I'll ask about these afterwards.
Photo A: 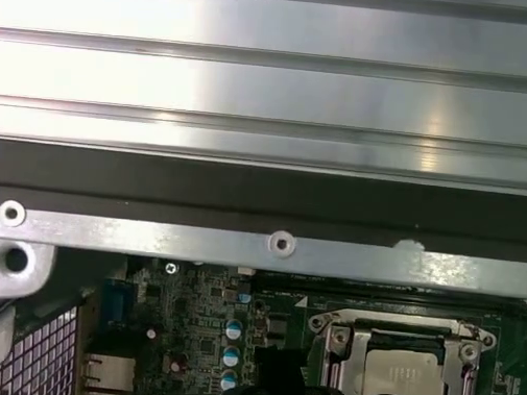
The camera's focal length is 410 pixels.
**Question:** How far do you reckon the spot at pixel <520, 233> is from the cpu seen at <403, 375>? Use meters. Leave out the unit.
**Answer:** 0.174

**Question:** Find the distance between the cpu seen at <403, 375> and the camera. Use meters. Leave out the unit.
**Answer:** 0.221

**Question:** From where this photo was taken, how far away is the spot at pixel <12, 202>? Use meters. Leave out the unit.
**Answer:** 0.076

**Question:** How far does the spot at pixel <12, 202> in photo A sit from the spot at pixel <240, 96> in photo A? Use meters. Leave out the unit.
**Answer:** 0.186

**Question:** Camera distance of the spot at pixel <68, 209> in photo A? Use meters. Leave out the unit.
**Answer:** 0.076

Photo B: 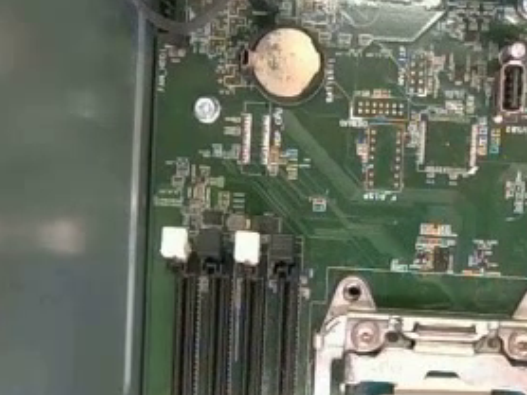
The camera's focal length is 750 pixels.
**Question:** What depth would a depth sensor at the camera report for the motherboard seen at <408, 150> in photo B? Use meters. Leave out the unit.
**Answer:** 0.227

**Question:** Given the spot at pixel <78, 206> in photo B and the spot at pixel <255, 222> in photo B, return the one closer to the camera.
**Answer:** spot at pixel <78, 206> in photo B

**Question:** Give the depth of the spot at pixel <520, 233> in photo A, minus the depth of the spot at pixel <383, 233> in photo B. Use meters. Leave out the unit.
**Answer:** -0.151

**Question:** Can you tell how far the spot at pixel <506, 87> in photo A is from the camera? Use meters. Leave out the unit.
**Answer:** 0.249

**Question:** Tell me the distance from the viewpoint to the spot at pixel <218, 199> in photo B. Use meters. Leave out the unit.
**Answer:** 0.236

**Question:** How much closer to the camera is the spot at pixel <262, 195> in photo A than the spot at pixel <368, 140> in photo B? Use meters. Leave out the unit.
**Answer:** 0.153

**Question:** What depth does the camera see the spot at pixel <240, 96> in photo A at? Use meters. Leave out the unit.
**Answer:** 0.248

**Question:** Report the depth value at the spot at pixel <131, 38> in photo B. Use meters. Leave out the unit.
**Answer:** 0.230

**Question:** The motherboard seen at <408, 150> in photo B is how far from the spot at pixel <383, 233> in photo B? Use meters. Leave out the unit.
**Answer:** 0.026

